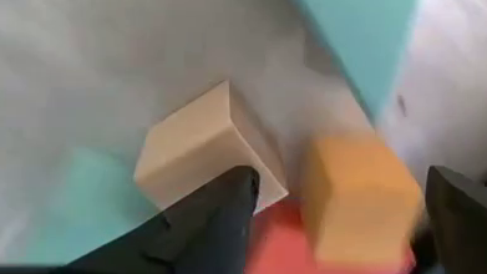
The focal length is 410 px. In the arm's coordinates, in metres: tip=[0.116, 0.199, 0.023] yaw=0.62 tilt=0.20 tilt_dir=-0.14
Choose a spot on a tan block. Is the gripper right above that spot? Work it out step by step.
Tan block: at (203, 147)
Where the gripper would land: (321, 121)
Gap right in the image: about -0.036 m
Gap up in the image: about 0.013 m (measured in the arm's xy plane; from this camera angle, the point appears below the landing spot)
Image right, in the arm's axes = (cos(yaw), sin(yaw)) = (cos(0.62), sin(0.62)) = (0.814, 0.581)
Image up, in the arm's axes = (-sin(yaw), cos(yaw)) = (-0.581, 0.814)
Move = gap right * image right + gap up * image up = -0.036 * (0.814, 0.581) + 0.013 * (-0.581, 0.814) = (-0.037, -0.010) m
Target = tip + move = (0.116, 0.199) + (-0.037, -0.010) = (0.079, 0.189) m
Length of the move = sqrt((-0.037)^2 + (-0.010)^2) = 0.038 m
Lined up (within 0.02 m)? 0.038 >= 0.02, so no
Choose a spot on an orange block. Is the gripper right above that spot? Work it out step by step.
Orange block: at (358, 197)
Where the gripper would land: (321, 121)
Gap right in the image: about 0.005 m
Gap up in the image: about -0.010 m
Image right, in the arm's axes = (cos(yaw), sin(yaw)) = (cos(0.62), sin(0.62)) = (0.814, 0.581)
Image up, in the arm's axes = (-sin(yaw), cos(yaw)) = (-0.581, 0.814)
Move = gap right * image right + gap up * image up = 0.005 * (0.814, 0.581) + (-0.010) * (-0.581, 0.814) = (0.010, -0.005) m
Target = tip + move = (0.116, 0.199) + (0.010, -0.005) = (0.126, 0.194) m
Length of the move = sqrt(0.010^2 + (-0.005)^2) = 0.011 m
Lined up (within 0.02 m)? 0.011 < 0.02, so yes
